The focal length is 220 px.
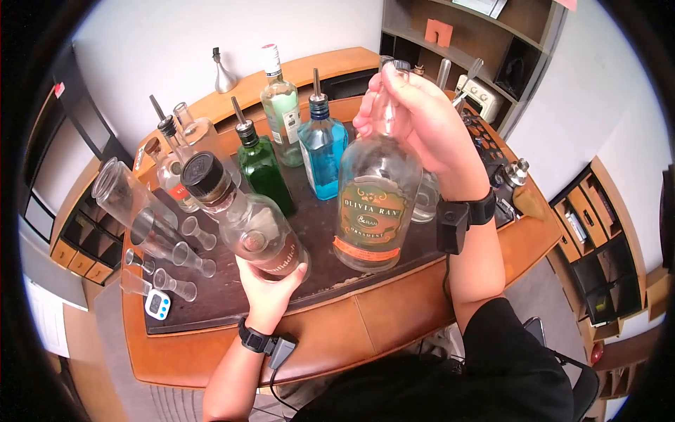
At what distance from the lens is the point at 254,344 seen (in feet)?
0.895

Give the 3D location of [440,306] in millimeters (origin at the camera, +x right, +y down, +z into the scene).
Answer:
(173, 165, 359)

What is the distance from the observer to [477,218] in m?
0.214

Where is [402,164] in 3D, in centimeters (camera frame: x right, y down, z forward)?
(5.5, -5.5, 21.1)

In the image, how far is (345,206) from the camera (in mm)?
225

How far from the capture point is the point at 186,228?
34.8 centimetres

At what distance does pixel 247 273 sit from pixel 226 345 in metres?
0.188

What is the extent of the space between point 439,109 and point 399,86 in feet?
0.135

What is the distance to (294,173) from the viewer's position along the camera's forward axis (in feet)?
1.691

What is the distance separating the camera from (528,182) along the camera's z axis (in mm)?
493

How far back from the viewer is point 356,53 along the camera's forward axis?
130.8 centimetres

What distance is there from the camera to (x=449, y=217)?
18.9 cm

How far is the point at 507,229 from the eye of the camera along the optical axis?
1.398 ft

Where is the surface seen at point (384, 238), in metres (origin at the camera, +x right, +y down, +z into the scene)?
(0.038, 0.020, 0.224)

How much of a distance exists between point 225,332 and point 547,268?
73.98 inches

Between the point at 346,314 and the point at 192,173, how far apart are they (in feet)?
1.085
